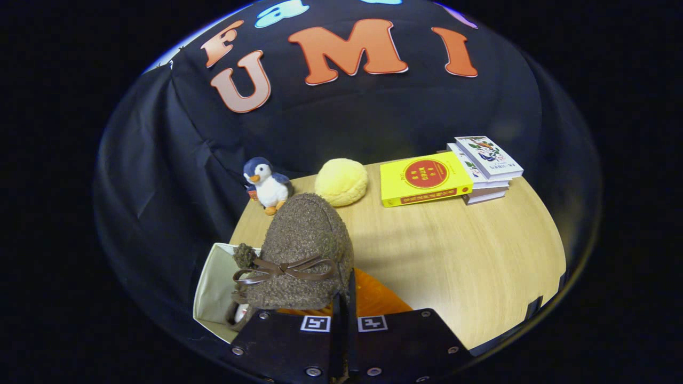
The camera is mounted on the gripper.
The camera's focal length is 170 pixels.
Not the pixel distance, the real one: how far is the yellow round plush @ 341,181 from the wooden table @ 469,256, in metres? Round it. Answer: 0.41 m
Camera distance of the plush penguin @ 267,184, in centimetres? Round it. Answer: 56 cm
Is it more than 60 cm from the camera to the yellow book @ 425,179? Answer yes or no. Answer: no
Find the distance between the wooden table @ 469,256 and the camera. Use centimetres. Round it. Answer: 31 cm
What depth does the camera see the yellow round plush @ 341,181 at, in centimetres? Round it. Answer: 48 cm
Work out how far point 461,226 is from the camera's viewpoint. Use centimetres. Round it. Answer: 38 cm
